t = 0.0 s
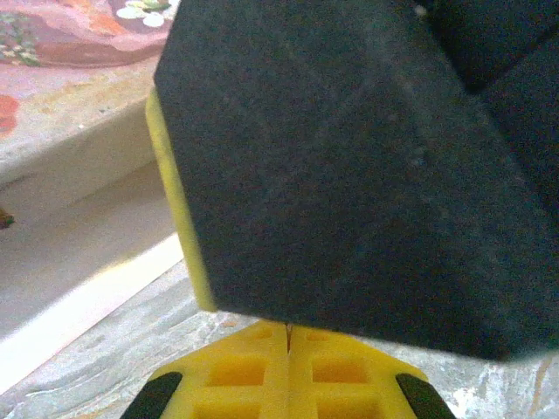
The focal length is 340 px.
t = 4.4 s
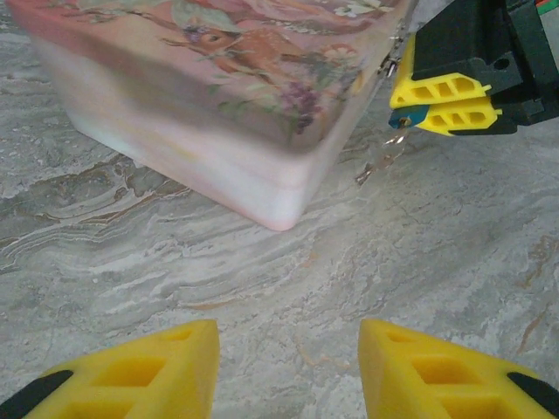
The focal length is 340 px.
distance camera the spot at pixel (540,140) 283 mm.
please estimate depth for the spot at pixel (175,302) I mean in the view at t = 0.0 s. 132 mm.
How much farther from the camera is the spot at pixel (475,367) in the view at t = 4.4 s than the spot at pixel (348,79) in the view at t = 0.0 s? 31 mm.
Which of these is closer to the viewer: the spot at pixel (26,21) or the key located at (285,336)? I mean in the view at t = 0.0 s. The key located at (285,336).
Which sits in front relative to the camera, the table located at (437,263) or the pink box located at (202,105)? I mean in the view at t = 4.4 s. The pink box.
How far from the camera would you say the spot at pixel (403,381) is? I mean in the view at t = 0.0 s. 61 mm.
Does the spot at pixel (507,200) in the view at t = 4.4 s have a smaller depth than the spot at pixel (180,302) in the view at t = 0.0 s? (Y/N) N.
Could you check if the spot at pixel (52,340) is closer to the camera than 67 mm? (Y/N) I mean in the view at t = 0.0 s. N.
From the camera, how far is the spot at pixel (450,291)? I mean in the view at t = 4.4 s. 193 mm.
